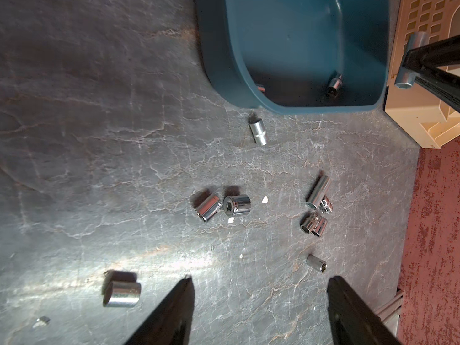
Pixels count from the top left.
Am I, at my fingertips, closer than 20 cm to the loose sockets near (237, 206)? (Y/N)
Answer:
Y
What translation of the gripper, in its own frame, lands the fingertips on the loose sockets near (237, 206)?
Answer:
2.2 cm left, 3.3 cm down, 10.2 cm forward
